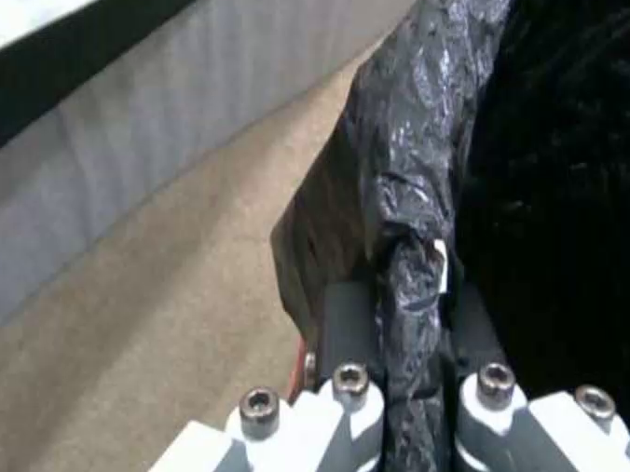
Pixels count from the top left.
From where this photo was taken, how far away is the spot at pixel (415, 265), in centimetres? 9.8 cm, roughly.
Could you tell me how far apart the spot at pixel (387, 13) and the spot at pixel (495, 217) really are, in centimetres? Roughly 63.5 cm in a straight line.
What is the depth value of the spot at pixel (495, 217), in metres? The camera is 0.202 m from the spot at pixel (495, 217).
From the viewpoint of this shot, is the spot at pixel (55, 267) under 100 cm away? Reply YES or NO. YES
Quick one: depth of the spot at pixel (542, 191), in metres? It's 0.194 m away.
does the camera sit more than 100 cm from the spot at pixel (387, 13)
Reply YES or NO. NO
